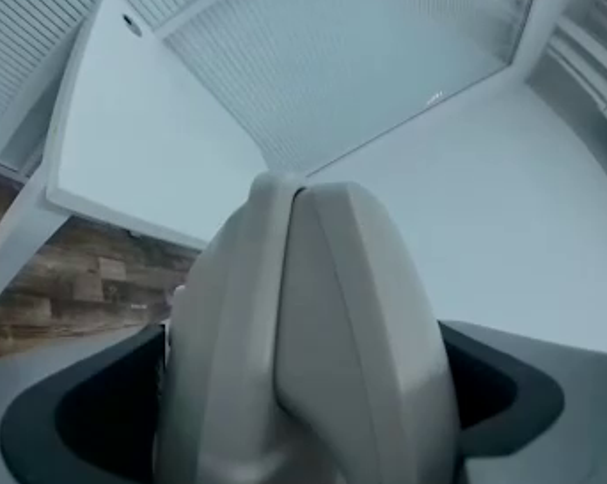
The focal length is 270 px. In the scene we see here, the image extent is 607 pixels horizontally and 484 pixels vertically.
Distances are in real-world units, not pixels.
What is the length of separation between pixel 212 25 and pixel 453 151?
1.401m

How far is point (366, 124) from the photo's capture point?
1.315 m

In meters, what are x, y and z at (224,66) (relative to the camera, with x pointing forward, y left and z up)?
(0.727, 0.260, 0.560)

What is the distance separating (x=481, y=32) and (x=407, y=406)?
162.4 centimetres

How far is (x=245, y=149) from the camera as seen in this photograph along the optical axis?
0.893 m

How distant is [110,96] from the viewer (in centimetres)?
29.3

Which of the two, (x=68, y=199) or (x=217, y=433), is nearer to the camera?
(x=217, y=433)

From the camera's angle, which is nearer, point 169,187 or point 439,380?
point 439,380

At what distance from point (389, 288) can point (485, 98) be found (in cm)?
198.2

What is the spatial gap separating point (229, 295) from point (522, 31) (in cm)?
192.1

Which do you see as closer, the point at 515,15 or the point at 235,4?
the point at 235,4

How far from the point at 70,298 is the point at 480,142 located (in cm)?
212.6

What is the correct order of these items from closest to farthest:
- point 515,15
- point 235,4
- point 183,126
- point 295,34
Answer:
point 183,126 → point 235,4 → point 295,34 → point 515,15

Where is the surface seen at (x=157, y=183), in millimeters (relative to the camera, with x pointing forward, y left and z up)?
(333, 201, 75)

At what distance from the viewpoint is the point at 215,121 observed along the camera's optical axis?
714mm

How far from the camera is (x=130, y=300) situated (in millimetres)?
1038

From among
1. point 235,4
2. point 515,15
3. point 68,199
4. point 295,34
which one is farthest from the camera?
point 515,15

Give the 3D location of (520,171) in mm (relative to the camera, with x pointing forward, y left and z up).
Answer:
(1291, -1294, 376)

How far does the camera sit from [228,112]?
898mm

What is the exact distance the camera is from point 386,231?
10.1cm

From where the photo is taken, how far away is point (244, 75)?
30.98 inches

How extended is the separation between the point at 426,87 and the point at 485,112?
0.531m

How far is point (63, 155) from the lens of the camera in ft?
0.638
